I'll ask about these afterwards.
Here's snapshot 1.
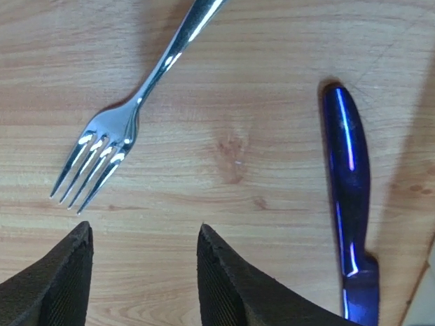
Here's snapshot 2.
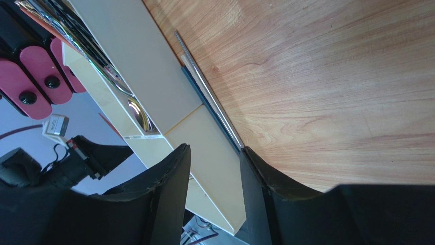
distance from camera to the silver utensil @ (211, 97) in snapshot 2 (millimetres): 263
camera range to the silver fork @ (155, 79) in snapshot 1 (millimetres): 196
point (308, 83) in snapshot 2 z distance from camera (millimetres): 171
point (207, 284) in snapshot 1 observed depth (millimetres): 112
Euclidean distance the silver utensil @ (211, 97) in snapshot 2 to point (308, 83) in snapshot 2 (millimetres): 120
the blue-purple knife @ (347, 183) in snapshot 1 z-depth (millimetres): 220
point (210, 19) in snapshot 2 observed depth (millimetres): 200
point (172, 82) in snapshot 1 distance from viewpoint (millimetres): 200
